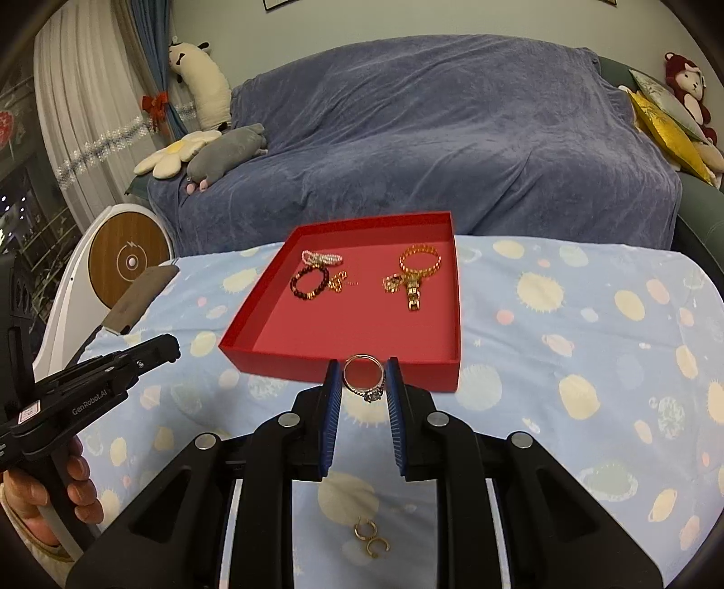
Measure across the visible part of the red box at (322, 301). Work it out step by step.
True span ≈ 25.5 cm
Edge pixels: (244, 301), (459, 301)
Span in pixels = 459 - 244 = 215 px
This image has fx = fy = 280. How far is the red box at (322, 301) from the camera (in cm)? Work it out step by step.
Distance from the camera = focal length * true span / span in pixels = 280 * 25.5 / 215 = 33.2 cm
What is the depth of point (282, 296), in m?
0.384
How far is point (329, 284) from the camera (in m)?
0.376
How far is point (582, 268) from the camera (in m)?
0.296
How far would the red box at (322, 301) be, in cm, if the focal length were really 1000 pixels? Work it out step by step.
Distance from the camera = focal length * true span / span in pixels = 1000 * 25.5 / 215 = 118.6 cm
